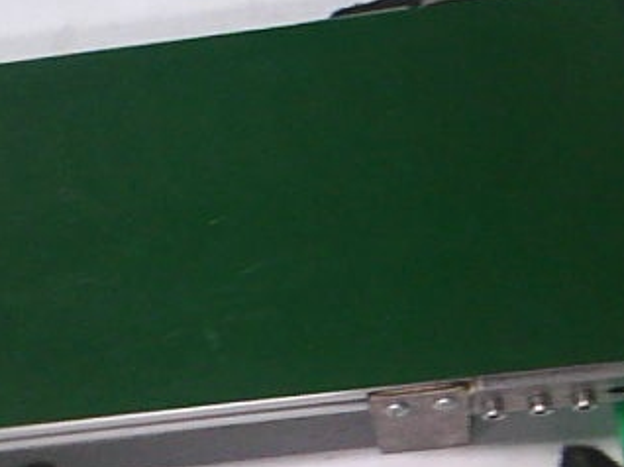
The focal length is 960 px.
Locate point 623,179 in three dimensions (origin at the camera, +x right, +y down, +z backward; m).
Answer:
(0.105, -0.018, -0.328)

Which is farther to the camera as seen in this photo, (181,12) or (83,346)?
(181,12)

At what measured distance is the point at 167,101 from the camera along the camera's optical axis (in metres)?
0.36

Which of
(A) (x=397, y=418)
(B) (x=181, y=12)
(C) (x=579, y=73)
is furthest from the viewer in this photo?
(B) (x=181, y=12)

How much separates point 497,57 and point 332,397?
0.14m

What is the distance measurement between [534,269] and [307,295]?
0.07m

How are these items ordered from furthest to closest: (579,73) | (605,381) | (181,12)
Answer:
(181,12)
(579,73)
(605,381)

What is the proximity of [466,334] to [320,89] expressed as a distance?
0.11m

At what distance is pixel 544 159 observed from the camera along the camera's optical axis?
33.5 centimetres

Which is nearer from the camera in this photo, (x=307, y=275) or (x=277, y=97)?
(x=307, y=275)

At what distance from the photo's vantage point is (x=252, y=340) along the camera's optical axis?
0.32 metres

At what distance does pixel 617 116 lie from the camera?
13.35 inches

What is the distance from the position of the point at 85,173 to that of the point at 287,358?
10.5cm

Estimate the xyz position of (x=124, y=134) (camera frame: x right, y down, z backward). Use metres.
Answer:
(-0.069, -0.037, -0.359)

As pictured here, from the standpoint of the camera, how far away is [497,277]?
31.7 cm

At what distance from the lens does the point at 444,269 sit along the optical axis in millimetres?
321

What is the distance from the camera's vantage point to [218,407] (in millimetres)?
310

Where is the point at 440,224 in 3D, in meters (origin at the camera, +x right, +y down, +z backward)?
(0.044, -0.003, -0.328)

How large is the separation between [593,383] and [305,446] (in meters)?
0.11

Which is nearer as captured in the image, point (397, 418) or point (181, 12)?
point (397, 418)

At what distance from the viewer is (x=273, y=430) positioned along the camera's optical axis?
1.068 ft

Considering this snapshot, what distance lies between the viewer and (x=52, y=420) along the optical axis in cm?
31.5

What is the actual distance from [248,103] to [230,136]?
15 mm
